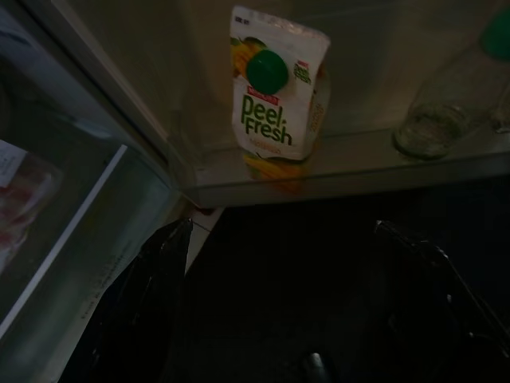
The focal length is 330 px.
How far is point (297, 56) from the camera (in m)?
0.18
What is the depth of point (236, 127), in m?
0.26
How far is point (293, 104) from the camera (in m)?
0.21
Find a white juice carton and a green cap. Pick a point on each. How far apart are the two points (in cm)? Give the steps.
White juice carton: pixel (280, 77), depth ≈ 19.4 cm
Green cap: pixel (266, 68), depth ≈ 19.1 cm
Difference across the image ≈ 1.0 cm
Depth difference = 19.4 − 19.1 = 0.3 cm
Total distance = √(difference across the image² + depth difference²) = √(1.0² + 0.3²) = 1.0 cm
